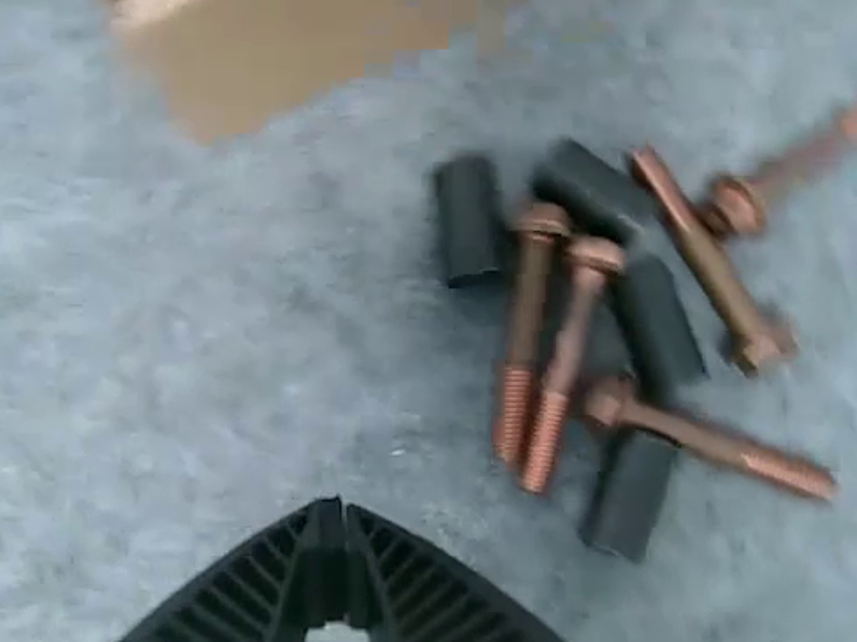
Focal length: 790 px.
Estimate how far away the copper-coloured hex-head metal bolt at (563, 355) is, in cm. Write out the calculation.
Physical span ~ 7.2 cm
Edges: (521, 482), (602, 239)
Span in pixels = sqrt((602 - 521)**2 + (482 - 239)**2) = 256 px
Distance from the camera = focal length * physical span / span in pixels = 790 * 7.2 / 256 = 22.2 cm
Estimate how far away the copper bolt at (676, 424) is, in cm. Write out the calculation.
Physical span ~ 7.4 cm
Edges: (589, 394), (834, 478)
Span in pixels = sqrt((834 - 589)**2 + (478 - 394)**2) = 259 px
Distance from the camera = focal length * physical span / span in pixels = 790 * 7.4 / 259 = 22.6 cm
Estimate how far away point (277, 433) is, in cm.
23.6
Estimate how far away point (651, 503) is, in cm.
21.6
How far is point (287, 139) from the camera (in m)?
0.246
